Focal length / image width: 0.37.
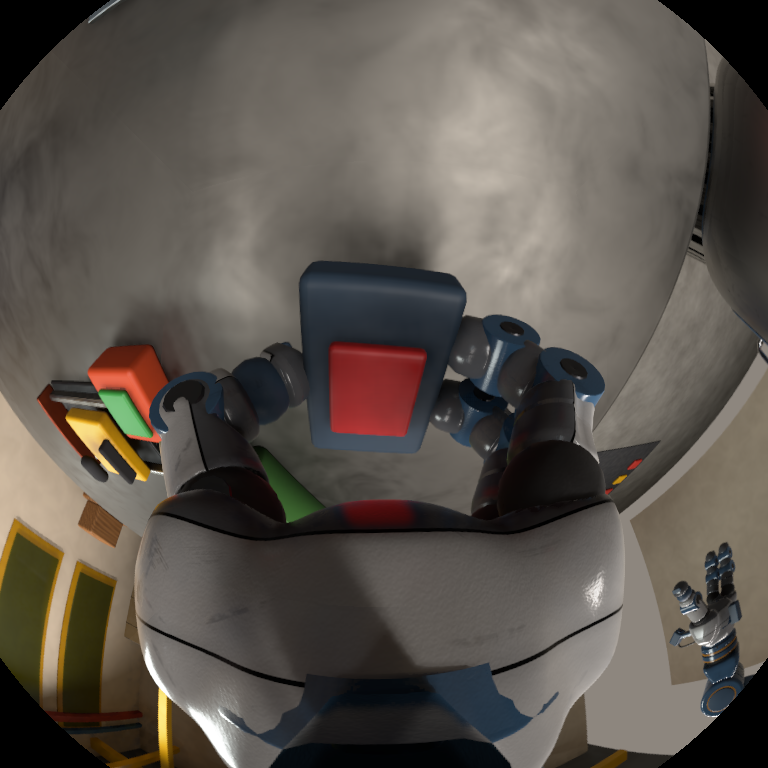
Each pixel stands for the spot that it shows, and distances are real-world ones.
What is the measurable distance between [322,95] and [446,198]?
7.8 centimetres

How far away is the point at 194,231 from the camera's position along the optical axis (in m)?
0.113

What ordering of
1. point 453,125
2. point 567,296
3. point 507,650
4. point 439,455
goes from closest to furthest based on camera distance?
point 507,650 → point 453,125 → point 567,296 → point 439,455

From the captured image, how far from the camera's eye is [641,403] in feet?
5.053

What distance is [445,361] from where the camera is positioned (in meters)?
0.092

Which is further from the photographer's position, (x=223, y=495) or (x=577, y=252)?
(x=577, y=252)

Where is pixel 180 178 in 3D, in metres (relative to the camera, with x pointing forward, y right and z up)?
(0.092, -0.105, 0.106)

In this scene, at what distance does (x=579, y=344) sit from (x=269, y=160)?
220 millimetres

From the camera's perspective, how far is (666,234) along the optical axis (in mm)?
106

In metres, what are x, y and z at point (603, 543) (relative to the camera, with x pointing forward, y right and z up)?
(0.030, 0.035, -0.025)

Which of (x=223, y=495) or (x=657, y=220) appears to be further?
(x=657, y=220)

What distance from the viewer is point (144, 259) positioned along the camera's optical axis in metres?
0.117

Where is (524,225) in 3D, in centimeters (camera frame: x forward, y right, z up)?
(11.9, 7.3, 8.2)

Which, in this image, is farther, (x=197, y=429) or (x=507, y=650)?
(x=197, y=429)

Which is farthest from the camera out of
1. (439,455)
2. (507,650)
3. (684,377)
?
(684,377)

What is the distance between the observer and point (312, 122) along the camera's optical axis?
0.086m

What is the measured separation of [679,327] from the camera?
109.1 cm

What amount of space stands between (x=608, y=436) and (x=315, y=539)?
2.557 meters

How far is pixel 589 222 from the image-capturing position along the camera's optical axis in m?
0.113

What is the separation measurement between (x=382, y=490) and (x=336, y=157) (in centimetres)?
28.5

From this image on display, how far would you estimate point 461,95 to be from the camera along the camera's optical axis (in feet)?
0.252

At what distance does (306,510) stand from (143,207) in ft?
0.950

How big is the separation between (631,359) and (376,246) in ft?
0.745
